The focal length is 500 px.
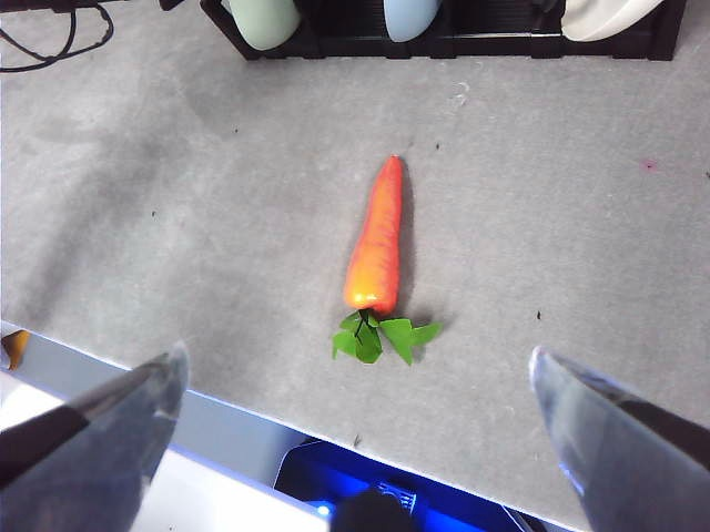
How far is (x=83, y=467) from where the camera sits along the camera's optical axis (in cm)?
8.8

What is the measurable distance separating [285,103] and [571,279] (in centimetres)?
31.9

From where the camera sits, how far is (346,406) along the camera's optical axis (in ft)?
1.28

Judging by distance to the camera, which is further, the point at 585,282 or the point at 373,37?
the point at 373,37

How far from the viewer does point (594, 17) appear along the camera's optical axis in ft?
1.12

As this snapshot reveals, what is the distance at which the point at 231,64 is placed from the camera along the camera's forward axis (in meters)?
0.55

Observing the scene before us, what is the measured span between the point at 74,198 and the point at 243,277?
0.26 m

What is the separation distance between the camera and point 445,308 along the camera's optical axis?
0.38 metres

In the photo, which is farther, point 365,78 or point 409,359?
point 365,78

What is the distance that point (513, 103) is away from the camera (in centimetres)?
41.4

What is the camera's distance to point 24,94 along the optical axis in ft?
2.21

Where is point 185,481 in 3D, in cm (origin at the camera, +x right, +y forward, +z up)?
(-14.6, 41.3, -17.9)

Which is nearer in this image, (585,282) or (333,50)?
(585,282)

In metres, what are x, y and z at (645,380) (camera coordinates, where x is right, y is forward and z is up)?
(0.181, 0.323, -0.075)

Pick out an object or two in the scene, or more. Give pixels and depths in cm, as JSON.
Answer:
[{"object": "carrot", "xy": [375, 239], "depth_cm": 38.8}]

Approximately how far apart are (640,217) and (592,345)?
97 mm

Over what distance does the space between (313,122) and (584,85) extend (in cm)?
23.8

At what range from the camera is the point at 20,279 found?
0.56 m
